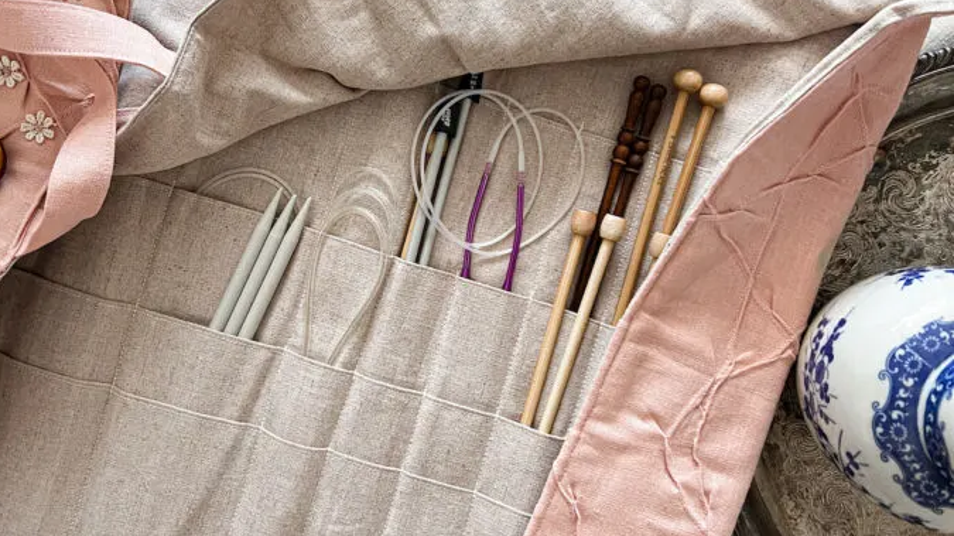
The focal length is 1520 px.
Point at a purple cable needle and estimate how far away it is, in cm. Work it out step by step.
Pixel: (516, 236)
Opposite edges: (509, 289), (519, 174)
Size in the image = √((519 − 509)² + (289 − 174)²) = 115 px
Actual size ≈ 6.0 cm
Depth = focal length × actual size ÷ size in the image = 1520 × 6.0 ÷ 115 = 79.3 cm
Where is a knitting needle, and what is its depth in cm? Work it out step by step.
Pixel: (657, 184)
Opposite edges: (616, 323), (693, 68)
Size in the image = √((693 − 616)² + (323 − 68)²) = 266 px
Actual size ≈ 13.7 cm
Depth = focal length × actual size ÷ size in the image = 1520 × 13.7 ÷ 266 = 78.3 cm
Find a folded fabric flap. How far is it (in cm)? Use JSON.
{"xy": [672, 437], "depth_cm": 76.1}
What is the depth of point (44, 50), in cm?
74.1
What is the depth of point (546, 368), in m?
0.781
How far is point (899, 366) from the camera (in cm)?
68.9
